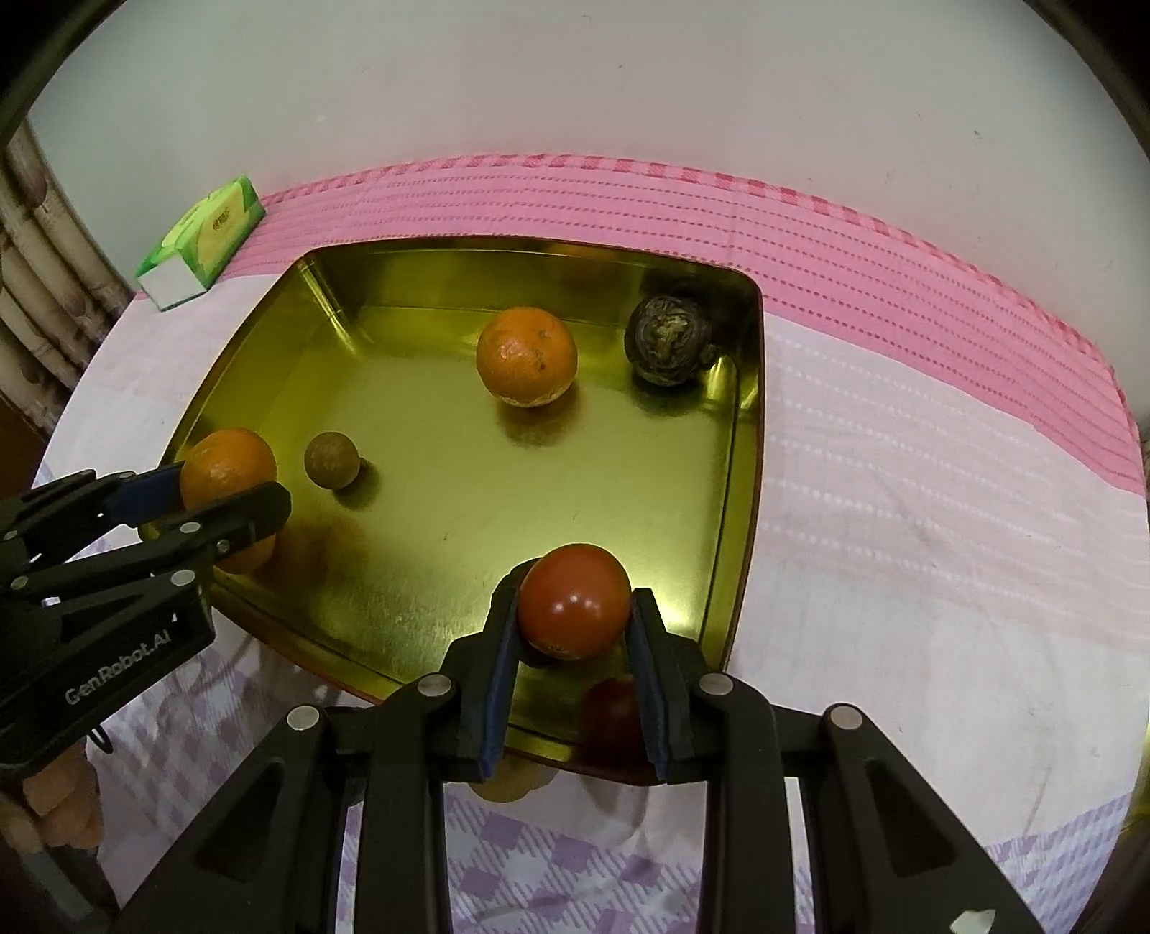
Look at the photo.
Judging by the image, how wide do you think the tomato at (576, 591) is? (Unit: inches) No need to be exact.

1

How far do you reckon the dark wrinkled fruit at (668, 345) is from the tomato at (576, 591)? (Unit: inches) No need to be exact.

4

